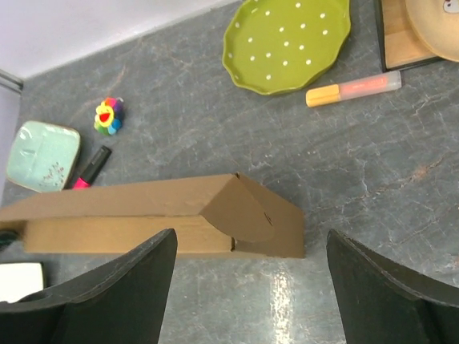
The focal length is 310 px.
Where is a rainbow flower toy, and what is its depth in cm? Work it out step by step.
Pixel: (109, 114)
Opposite edges: (107, 135), (111, 98)
Size in the image = √((111 - 107)² + (135 - 98)²) = 37 px
Actual size ≈ 6.8 cm
Distance from the camera = focal length · actual size / size in the image = 310 · 6.8 / 37 = 57.0 cm
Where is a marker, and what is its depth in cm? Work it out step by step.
Pixel: (387, 82)
Opposite edges: (306, 99), (401, 79)
Size in the image = √((401 - 306)² + (99 - 79)²) = 97 px
Actual size ≈ 11.6 cm
Distance from the camera = focal length · actual size / size in the image = 310 · 11.6 / 97 = 37.1 cm
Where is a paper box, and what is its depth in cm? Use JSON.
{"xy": [227, 216], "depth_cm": 22.2}
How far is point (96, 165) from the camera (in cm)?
56.9
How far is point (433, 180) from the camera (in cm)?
34.7
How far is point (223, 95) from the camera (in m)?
0.496
